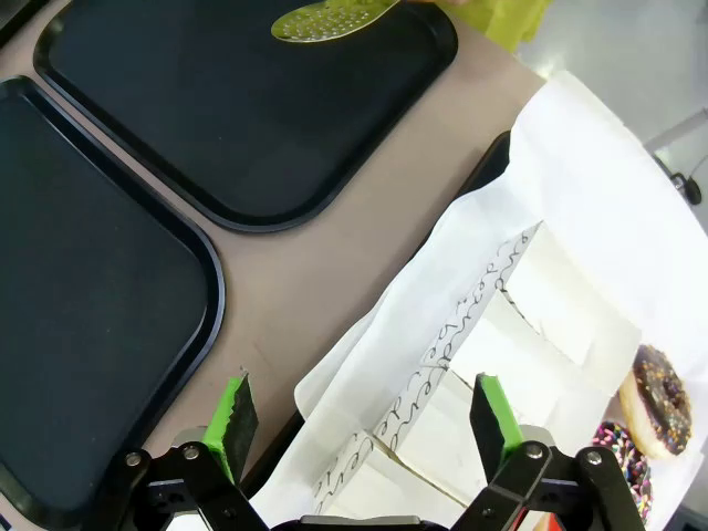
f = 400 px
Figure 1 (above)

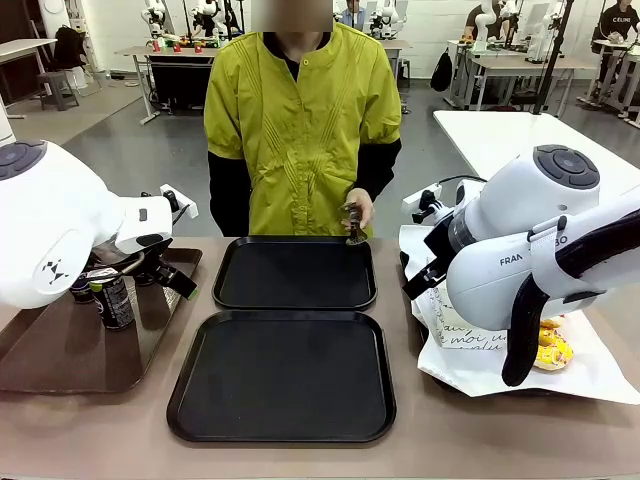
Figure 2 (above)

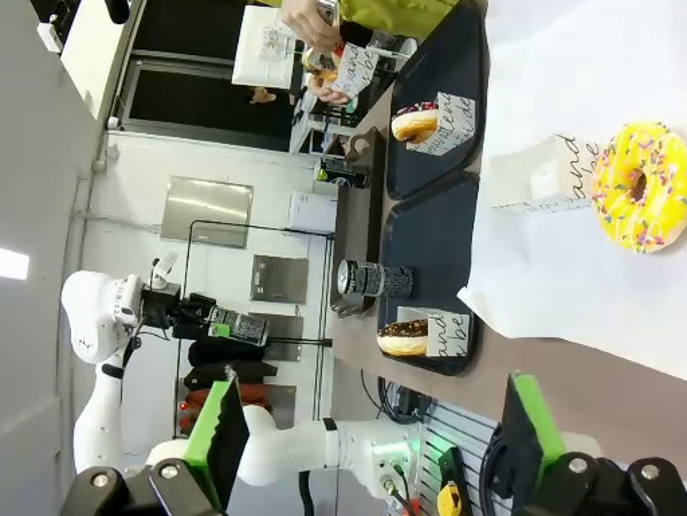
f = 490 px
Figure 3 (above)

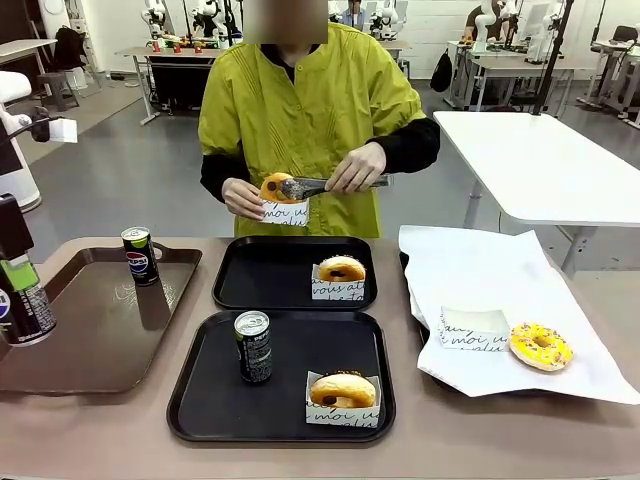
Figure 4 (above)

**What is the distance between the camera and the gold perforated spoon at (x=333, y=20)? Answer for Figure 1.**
about 28.2 cm

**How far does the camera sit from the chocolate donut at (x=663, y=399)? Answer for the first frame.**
about 20.6 cm

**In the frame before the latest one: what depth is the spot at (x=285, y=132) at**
about 414.1 cm

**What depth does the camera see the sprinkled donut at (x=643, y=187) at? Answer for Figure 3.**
about 29.4 cm

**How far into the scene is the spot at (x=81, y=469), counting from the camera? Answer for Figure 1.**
about 20.8 cm

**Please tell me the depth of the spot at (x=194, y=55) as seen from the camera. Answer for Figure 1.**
about 26.5 cm

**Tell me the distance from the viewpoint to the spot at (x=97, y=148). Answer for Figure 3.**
about 366.1 cm

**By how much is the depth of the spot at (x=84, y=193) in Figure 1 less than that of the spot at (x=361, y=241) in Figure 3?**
80.0 cm

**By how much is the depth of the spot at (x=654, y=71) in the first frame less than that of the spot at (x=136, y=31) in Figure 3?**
304.2 cm

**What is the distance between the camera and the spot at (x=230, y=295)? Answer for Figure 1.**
about 24.2 cm

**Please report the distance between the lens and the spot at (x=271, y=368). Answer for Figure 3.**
about 365.7 cm

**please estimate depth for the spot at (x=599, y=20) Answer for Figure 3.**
about 35.1 cm

